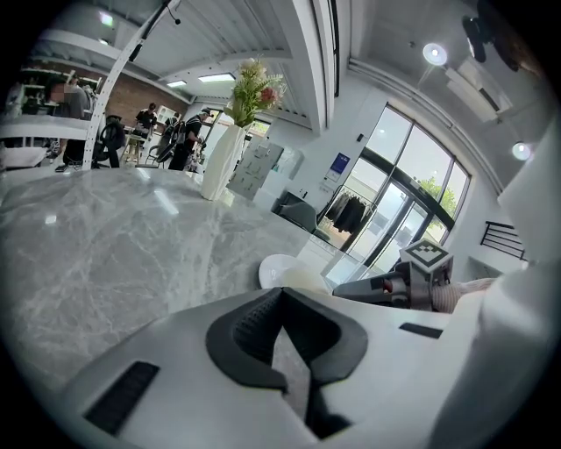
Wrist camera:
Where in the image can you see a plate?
275,268
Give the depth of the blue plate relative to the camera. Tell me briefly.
I don't see a blue plate.
